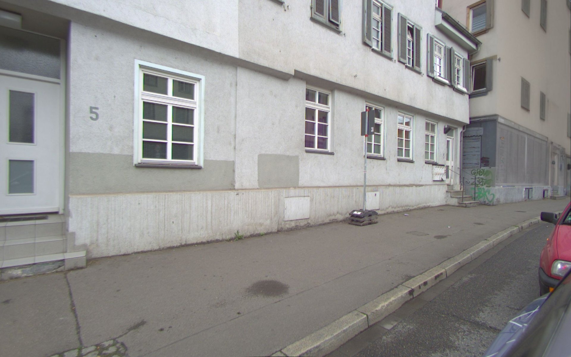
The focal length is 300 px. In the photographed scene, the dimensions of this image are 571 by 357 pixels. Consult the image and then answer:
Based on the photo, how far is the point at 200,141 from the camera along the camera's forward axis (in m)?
5.61

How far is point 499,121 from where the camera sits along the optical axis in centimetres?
1317

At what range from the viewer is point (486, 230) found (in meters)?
7.17

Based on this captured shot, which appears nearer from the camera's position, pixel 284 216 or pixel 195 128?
pixel 195 128

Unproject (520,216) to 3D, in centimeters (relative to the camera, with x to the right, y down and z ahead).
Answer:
(769, 129, 950)

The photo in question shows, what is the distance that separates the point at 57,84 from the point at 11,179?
1.63 meters

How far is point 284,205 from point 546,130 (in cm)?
1664

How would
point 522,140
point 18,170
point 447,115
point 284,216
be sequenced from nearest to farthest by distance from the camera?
point 18,170 → point 284,216 → point 447,115 → point 522,140

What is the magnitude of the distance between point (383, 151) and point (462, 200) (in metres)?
5.07

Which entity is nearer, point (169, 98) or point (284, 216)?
point (169, 98)

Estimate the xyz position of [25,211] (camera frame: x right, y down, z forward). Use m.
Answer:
(-4.07, 0.56, 4.69)

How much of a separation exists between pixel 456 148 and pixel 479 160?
4.51 feet

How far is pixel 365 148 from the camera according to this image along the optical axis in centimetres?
888

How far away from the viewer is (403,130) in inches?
420

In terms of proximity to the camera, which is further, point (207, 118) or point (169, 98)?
point (207, 118)

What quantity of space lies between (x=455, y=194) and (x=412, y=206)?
3154 millimetres

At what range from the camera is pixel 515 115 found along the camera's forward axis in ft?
44.8

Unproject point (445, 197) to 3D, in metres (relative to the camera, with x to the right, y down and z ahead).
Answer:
(6.93, 0.91, 12.47)

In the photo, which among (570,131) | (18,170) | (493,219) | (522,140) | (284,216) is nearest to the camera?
(18,170)

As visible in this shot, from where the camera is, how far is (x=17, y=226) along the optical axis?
403 centimetres

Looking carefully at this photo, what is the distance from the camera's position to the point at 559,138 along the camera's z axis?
16.7 meters

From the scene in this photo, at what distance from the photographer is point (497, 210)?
10838 mm

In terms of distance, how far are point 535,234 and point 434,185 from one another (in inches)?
176
